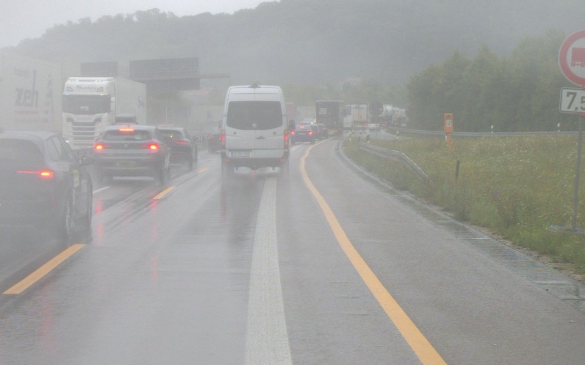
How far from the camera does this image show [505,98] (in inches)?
814

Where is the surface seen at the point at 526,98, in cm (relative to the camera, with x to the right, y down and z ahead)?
(306, -110, 2063)

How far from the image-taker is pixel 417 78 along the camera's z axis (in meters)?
20.7

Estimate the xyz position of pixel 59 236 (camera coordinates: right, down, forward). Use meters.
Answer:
(-2.87, 0.67, 19.41)

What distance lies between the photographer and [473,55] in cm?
2072

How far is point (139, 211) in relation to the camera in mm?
39026

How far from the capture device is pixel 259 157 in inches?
1737

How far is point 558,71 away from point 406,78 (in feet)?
6.43

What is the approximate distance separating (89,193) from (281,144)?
24983mm

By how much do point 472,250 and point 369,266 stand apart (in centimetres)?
356

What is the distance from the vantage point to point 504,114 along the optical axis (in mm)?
20689

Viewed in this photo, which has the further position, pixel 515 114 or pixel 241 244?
pixel 241 244

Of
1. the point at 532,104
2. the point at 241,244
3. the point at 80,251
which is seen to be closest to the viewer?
the point at 80,251

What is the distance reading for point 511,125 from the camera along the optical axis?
2063cm

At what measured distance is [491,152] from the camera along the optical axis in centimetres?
2064

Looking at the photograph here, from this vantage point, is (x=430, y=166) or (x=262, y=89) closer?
(x=430, y=166)

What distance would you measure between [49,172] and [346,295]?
430cm

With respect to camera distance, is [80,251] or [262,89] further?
[262,89]

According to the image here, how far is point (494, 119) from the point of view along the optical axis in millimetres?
20684

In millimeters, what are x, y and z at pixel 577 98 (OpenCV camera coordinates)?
(3680, -1074, 20459)

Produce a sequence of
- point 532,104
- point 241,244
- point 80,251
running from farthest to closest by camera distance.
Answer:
point 241,244 → point 532,104 → point 80,251

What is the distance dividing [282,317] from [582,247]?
6.75 meters

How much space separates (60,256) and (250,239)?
82.0 feet
